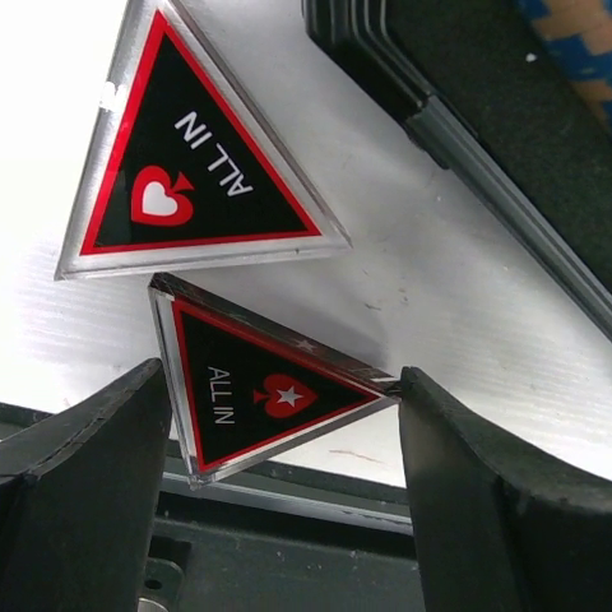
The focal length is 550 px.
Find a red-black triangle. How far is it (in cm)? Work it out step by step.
Pixel: (196, 191)
Endpoints: (184, 43), (201, 245)
Size in the image = √((201 - 184)² + (245 - 43)²) = 203 px
Real size ≈ 4.3 cm
Depth = focal length × real size / size in the image = 550 × 4.3 / 203 = 11.7 cm
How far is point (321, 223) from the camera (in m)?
0.13
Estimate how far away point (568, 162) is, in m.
0.07
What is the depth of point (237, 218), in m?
0.13
